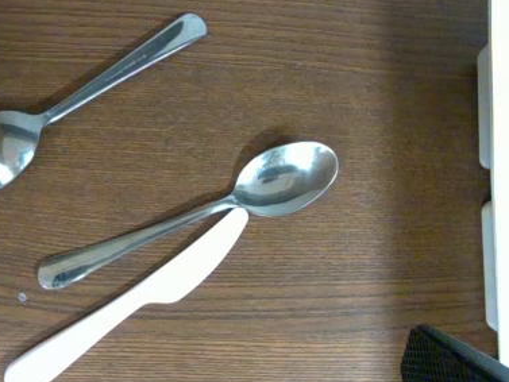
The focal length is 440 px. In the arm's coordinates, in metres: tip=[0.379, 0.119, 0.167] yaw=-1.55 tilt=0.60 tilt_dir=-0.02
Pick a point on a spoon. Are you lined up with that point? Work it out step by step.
Spoon: pixel (289, 174)
Where the gripper would land, going straight down: (190, 291)
Offset right in the image ~ 0.062 m
Offset up in the image ~ 0.074 m
Image right, in the arm's axes = (cos(yaw), sin(yaw)) = (cos(-1.55), sin(-1.55)) = (0.021, -1.000)
Image up, in the arm's axes = (-sin(yaw), cos(yaw)) = (1.000, 0.021)
Move = offset right * image right + offset up * image up = 0.062 * (0.021, -1.000) + 0.074 * (1.000, 0.021) = (0.075, -0.060) m
Goal = tip + move = (0.379, 0.119) + (0.075, -0.060) = (0.454, 0.059) m
Distance to move = sqrt(0.075**2 + (-0.060)**2) = 0.096 m
Lined up (within 0.02 m)? 0.096 >= 0.02, so no
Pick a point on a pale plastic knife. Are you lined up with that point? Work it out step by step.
Pale plastic knife: pixel (38, 366)
Where the gripper would land, going straight down: (190, 291)
Offset right in the image ~ -0.090 m
Offset up in the image ~ -0.045 m
Image right, in the arm's axes = (cos(yaw), sin(yaw)) = (cos(-1.55), sin(-1.55)) = (0.021, -1.000)
Image up, in the arm's axes = (-sin(yaw), cos(yaw)) = (1.000, 0.021)
Move = offset right * image right + offset up * image up = -0.090 * (0.021, -1.000) + (-0.045) * (1.000, 0.021) = (-0.047, 0.089) m
Goal = tip + move = (0.379, 0.119) + (-0.047, 0.089) = (0.332, 0.208) m
Distance to move = sqrt((-0.047)**2 + 0.089**2) = 0.101 m
Lined up (within 0.02 m)? 0.101 >= 0.02, so no
